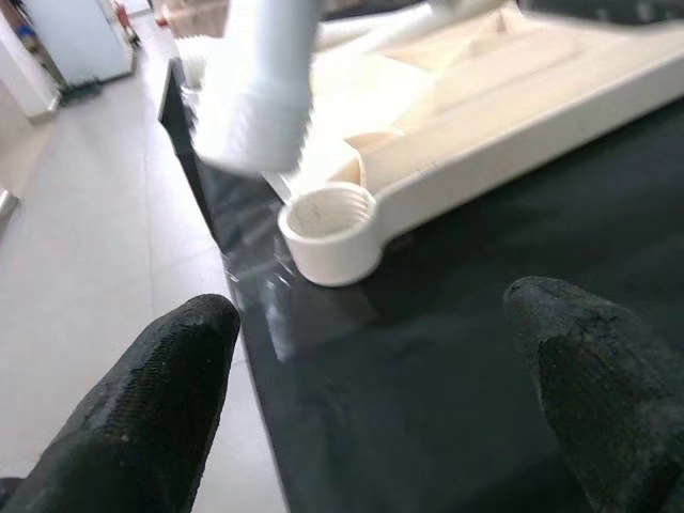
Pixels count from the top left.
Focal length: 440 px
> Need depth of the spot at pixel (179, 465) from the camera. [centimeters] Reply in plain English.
The depth of the spot at pixel (179, 465) is 6.8 cm.
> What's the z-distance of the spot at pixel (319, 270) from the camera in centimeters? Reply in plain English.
Looking through the camera, the spot at pixel (319, 270) is about 25.7 cm away.
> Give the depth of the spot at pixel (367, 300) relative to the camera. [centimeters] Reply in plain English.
The distance from the camera to the spot at pixel (367, 300) comes out to 25.6 cm.
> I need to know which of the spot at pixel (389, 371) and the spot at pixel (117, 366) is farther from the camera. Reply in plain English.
Of the spot at pixel (389, 371) and the spot at pixel (117, 366), the more distant from the viewpoint is the spot at pixel (389, 371).
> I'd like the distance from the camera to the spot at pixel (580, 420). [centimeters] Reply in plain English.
The z-distance from the camera to the spot at pixel (580, 420) is 7.2 cm.
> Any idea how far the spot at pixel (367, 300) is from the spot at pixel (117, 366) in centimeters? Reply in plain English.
The direct distance between the spot at pixel (367, 300) and the spot at pixel (117, 366) works out to 19.0 cm.
